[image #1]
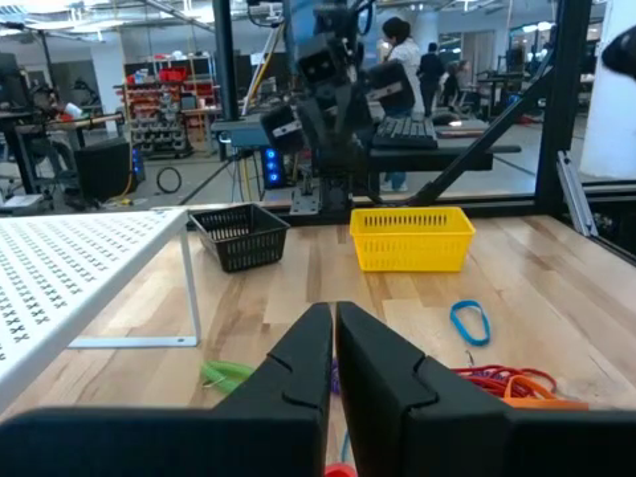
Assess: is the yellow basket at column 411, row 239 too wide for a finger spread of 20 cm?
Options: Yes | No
No
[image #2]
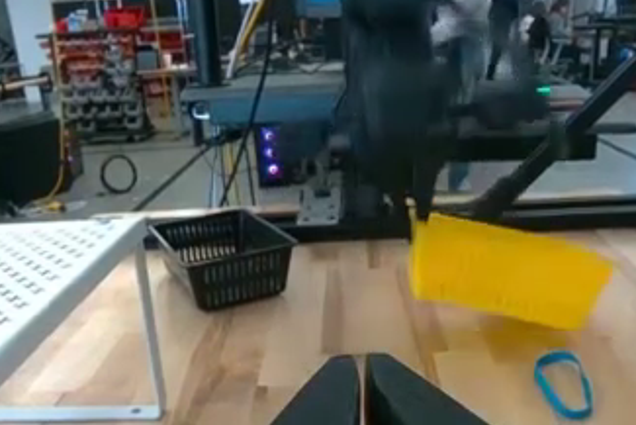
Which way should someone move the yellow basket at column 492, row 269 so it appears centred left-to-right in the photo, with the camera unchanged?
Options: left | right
left
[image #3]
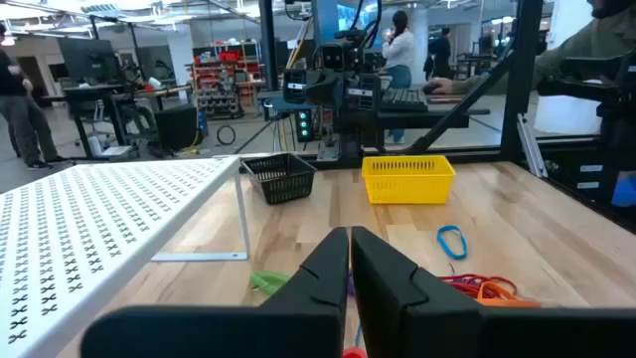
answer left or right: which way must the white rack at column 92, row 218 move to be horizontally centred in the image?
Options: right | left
right
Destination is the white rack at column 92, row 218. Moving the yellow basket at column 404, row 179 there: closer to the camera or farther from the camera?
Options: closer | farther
closer
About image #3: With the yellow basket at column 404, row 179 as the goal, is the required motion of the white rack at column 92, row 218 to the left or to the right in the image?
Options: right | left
right
